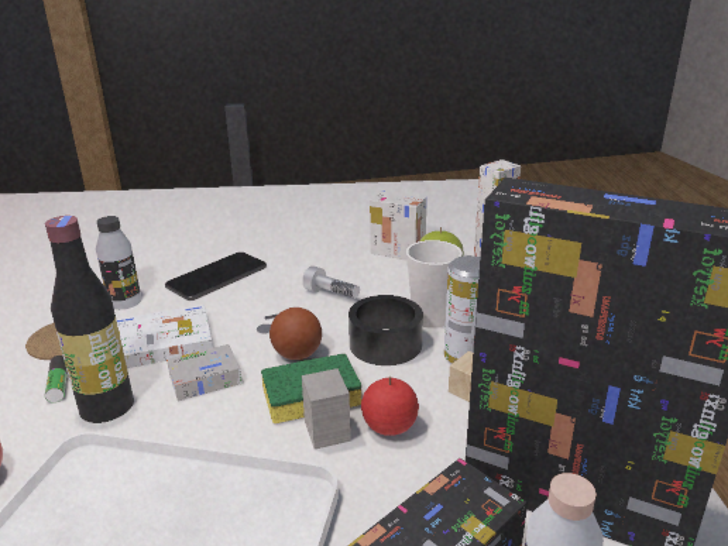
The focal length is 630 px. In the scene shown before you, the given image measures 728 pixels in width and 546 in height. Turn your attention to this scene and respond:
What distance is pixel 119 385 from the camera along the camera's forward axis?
706mm

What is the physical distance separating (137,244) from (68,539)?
2.122 ft

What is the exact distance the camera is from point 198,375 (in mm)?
745

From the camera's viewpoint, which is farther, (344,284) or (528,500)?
(344,284)

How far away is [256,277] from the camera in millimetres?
1014

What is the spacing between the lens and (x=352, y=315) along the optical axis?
2.670ft

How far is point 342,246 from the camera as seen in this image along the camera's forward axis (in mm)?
1113

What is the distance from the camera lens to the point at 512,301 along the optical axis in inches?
19.92

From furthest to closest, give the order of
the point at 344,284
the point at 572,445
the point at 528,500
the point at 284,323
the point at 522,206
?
the point at 344,284
the point at 284,323
the point at 528,500
the point at 572,445
the point at 522,206

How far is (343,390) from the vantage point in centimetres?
65.3

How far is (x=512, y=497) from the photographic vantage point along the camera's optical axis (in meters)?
0.520

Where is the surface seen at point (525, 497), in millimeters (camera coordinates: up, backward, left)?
(-207, -586, -149)

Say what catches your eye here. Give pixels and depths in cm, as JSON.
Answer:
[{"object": "bottle", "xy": [86, 328], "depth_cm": 65.6}, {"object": "cup", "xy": [431, 278], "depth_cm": 82.8}, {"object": "phone", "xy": [215, 275], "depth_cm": 100.2}, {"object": "sponge", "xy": [291, 390], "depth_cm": 70.9}]

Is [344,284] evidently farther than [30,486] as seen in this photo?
Yes

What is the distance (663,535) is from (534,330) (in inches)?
8.28

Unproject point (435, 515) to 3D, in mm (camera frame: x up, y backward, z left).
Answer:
(-192, -505, -56)

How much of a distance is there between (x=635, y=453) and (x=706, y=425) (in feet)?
0.203

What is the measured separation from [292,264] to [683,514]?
2.259 feet
